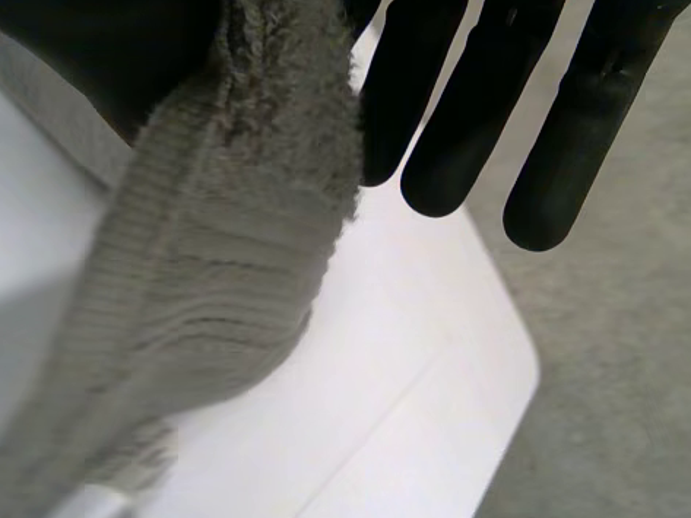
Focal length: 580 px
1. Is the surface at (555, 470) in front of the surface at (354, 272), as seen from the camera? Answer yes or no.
no
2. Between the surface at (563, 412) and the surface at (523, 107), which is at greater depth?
The farther one is the surface at (563, 412).
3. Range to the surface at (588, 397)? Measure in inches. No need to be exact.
Around 28 inches.
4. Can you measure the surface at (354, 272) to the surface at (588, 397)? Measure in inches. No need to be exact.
Around 16 inches.
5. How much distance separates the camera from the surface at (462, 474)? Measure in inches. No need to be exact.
Estimated at 20 inches.
